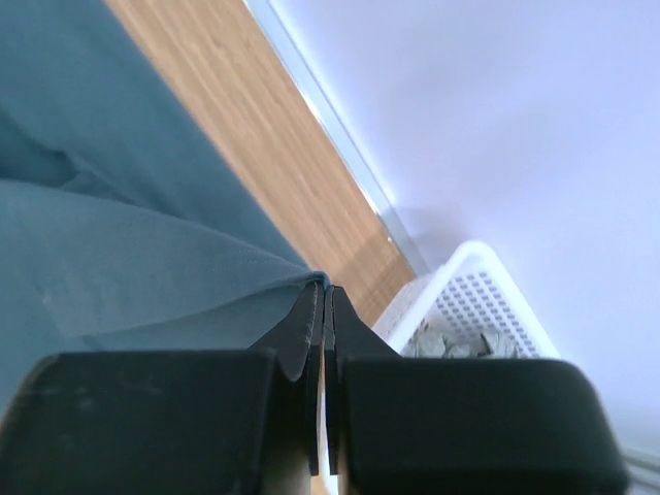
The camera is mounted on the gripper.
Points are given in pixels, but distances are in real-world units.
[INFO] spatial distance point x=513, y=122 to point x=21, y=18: 37.3 cm
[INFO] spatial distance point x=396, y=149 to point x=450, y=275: 14.7 cm
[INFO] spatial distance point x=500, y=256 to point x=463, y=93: 17.3 cm
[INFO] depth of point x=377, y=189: 46.6 cm
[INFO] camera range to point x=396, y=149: 42.3 cm
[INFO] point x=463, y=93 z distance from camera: 33.4 cm
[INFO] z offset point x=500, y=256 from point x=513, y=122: 9.6 cm
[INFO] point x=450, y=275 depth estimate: 36.2 cm
